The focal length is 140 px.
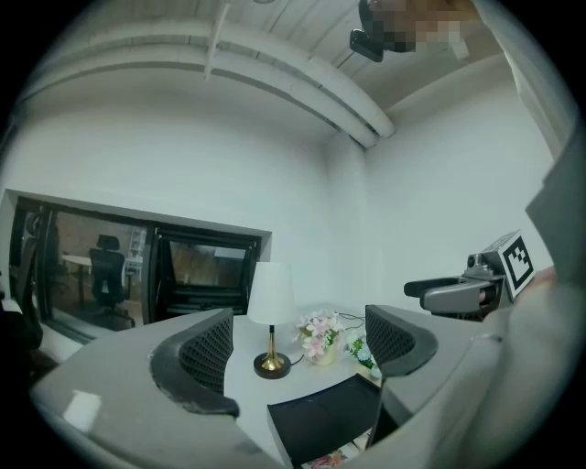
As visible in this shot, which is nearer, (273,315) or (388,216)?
(273,315)

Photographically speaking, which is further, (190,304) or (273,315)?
(190,304)

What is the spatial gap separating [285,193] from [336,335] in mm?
1028

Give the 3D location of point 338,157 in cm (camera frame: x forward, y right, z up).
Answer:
(128.9, 47.1, 82.1)

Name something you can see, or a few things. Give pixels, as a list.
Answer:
- black swivel office chair [108,276]

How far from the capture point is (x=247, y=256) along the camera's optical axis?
4.375 feet

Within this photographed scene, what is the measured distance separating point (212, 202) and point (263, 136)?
0.784m

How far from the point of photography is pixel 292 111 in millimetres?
1080

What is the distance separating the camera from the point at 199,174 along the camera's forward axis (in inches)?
31.72

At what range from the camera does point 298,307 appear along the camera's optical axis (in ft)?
3.388

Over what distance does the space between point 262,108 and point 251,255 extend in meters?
1.420

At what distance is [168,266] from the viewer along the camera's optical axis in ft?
3.376

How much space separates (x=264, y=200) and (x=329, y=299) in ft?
3.395

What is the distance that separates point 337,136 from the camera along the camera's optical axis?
1307 millimetres

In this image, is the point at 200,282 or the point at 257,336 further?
the point at 200,282

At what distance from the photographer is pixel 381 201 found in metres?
1.080

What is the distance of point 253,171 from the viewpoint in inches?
39.77

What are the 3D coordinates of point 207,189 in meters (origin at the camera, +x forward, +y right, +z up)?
(0.827, -0.584, 0.317)
